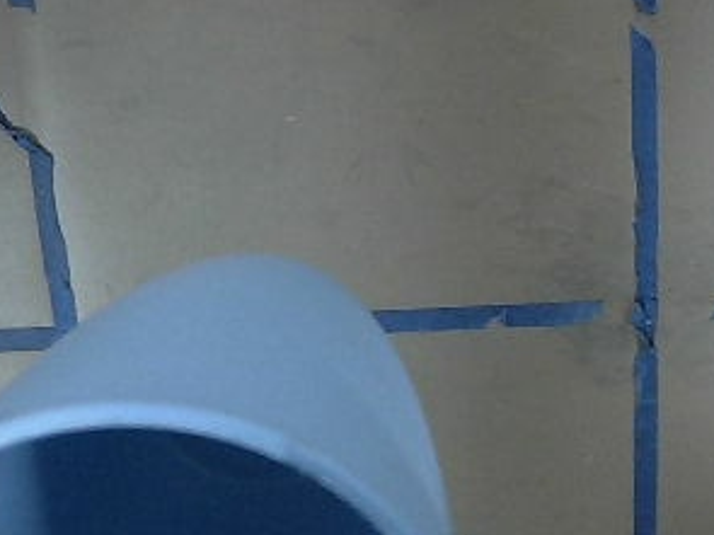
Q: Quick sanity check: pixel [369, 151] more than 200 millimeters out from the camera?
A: yep
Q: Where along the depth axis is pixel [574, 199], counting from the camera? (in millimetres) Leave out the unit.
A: 439
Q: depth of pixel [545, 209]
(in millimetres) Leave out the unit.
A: 441
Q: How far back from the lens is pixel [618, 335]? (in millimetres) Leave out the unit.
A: 455
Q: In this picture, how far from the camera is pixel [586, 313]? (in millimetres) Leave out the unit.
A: 453
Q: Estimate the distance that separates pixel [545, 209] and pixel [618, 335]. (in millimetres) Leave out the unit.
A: 61
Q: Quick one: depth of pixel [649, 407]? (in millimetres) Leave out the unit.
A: 464
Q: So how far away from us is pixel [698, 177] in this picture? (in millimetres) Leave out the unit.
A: 434
